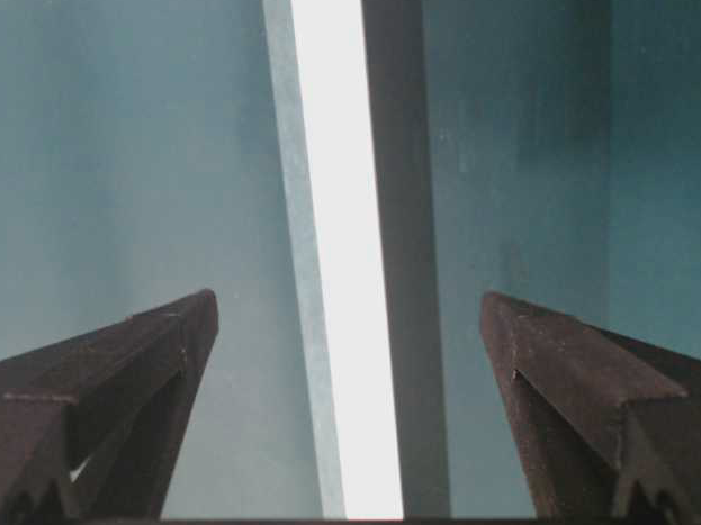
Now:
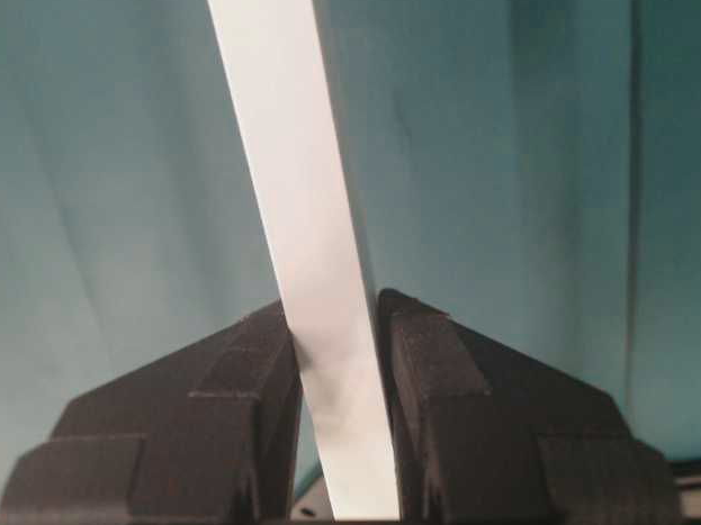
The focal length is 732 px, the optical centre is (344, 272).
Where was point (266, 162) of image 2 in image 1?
moved
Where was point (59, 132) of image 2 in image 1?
out of view
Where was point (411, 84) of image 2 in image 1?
[545, 234]
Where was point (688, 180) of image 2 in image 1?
out of view
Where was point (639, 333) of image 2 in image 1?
out of view
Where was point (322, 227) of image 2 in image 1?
moved
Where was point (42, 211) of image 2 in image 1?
out of view
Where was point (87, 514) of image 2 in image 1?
on the gripper
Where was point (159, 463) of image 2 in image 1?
on the gripper
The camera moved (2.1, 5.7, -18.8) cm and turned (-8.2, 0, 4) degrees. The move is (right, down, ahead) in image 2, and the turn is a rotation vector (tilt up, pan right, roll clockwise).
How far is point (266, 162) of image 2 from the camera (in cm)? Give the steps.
In image 1: it moved, so can't triangulate
Depth by eye: about 11.2 cm
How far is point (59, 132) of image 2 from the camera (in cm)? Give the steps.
In image 1: out of view, so can't triangulate
Depth by eye: about 41.1 cm
